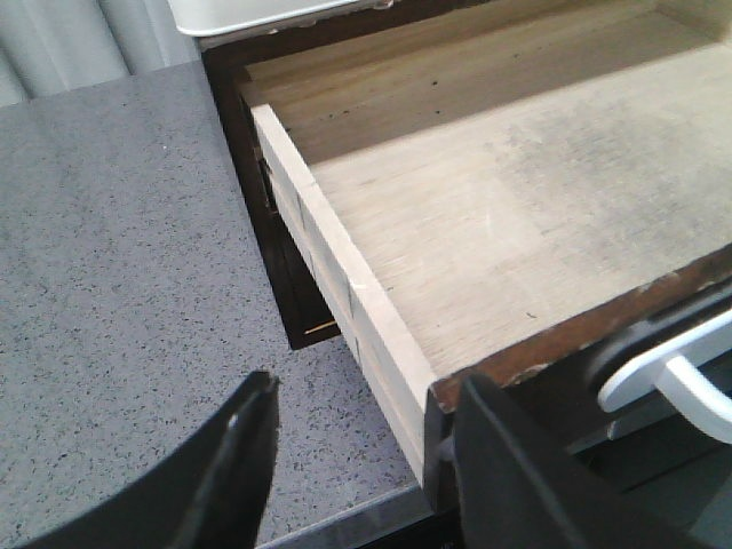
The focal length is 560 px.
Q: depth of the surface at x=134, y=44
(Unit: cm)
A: 71.2
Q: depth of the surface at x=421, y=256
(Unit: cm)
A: 26.6
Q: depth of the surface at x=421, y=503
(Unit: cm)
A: 32.0
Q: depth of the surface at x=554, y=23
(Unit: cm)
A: 38.1
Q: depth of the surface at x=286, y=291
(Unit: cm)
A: 34.5
